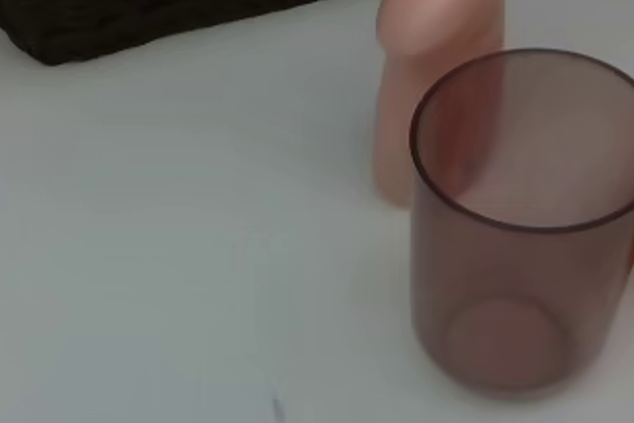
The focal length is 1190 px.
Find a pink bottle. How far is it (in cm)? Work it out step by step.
Location: (439, 32)
Edges: (375, 35), (502, 43)
Size in the image = √((502 - 375)² + (43 - 35)²) = 127 px
Actual size ≈ 4.4 cm
Distance = focal length · actual size / size in the image = 1190 · 4.4 / 127 = 41.2 cm
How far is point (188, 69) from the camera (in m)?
0.499
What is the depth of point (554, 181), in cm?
38.4
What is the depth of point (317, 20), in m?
0.512
